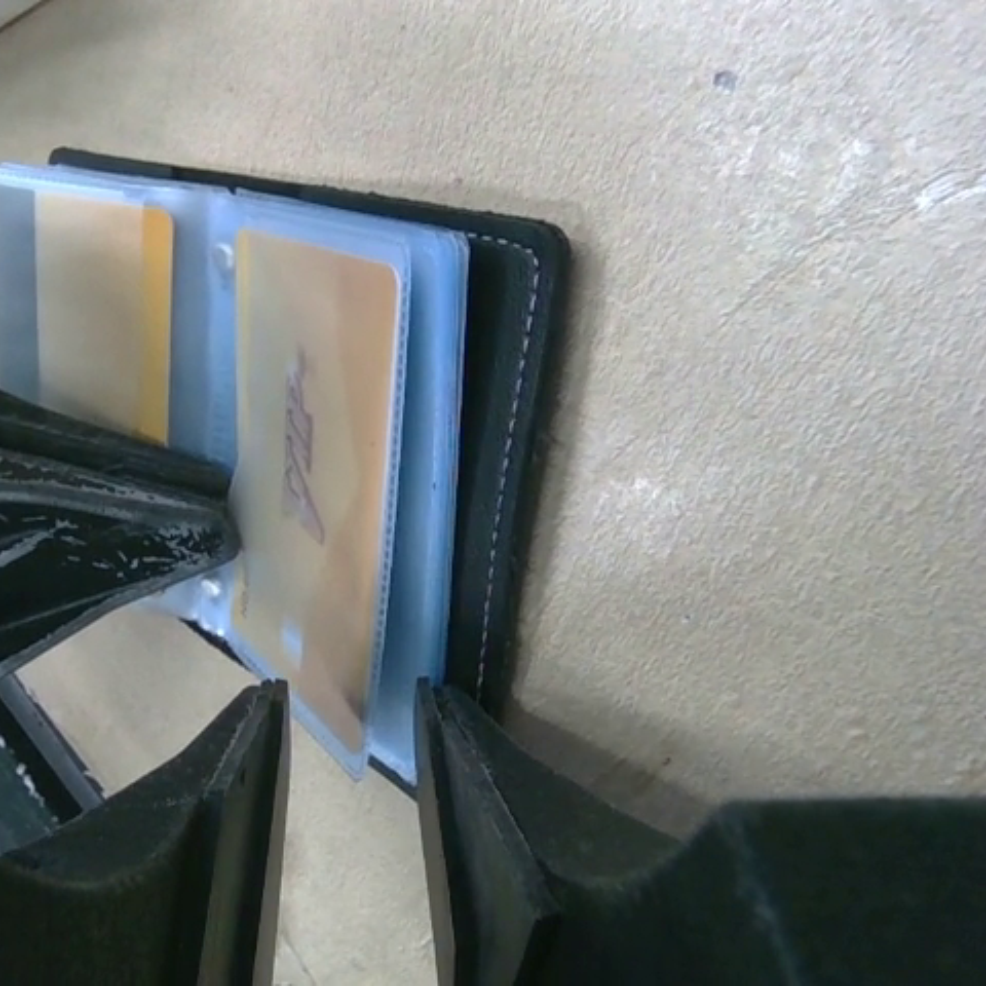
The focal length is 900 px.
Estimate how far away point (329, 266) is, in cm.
14.3
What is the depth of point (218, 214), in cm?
16.7
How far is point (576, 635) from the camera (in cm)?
13.6
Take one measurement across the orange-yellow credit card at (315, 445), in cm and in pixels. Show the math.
True size ≈ 8.5 cm
Opposite edges: (311, 708), (319, 246)
Size in pixels = √((319 - 311)² + (708 - 246)²) = 462 px
